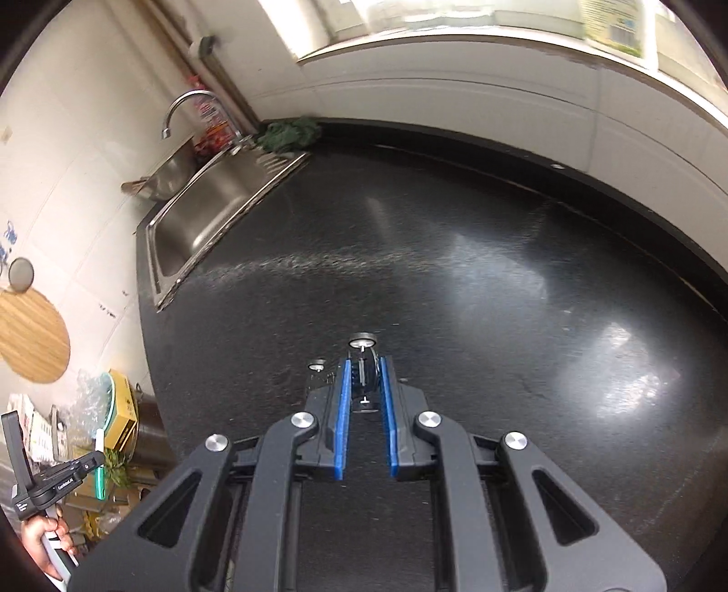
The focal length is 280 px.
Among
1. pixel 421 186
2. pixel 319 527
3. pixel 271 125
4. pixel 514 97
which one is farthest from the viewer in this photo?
pixel 271 125

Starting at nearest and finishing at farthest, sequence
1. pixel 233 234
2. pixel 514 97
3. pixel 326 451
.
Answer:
pixel 326 451 → pixel 514 97 → pixel 233 234

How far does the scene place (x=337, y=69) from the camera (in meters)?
0.32

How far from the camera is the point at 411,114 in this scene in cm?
31.5

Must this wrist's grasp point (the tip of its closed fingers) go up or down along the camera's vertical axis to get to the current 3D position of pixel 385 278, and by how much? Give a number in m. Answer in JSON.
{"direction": "up", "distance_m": 0.058}

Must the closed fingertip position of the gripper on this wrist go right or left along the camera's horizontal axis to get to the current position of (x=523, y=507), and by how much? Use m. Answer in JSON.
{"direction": "right", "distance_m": 0.035}

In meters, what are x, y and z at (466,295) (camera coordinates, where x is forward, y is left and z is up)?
(0.232, -0.088, 0.004)

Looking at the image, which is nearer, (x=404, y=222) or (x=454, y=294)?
(x=454, y=294)

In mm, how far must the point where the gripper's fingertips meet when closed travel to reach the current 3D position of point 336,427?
53

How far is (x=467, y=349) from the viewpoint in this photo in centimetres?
20.9

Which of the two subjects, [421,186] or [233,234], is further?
[233,234]

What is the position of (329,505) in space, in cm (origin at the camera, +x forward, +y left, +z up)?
(18.0, 2.9, -16.5)

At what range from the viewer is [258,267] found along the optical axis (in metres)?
0.34

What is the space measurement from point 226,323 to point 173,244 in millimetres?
556

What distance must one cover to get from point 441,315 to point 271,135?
508 millimetres

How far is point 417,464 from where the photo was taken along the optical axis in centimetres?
6.4

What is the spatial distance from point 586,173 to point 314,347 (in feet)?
1.08

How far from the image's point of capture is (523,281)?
8.58 inches

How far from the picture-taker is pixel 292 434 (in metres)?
0.07

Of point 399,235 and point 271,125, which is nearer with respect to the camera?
point 399,235

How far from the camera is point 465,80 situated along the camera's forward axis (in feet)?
0.71

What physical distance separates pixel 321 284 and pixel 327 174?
0.21m

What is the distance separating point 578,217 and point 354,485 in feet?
1.09

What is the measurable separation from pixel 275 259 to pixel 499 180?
0.957ft

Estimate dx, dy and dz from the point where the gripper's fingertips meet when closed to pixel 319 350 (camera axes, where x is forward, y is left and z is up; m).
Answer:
(0.124, 0.044, -0.010)

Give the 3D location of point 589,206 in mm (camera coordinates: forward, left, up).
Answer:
(207, -231, 96)

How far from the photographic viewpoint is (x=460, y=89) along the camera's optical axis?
23.1 cm
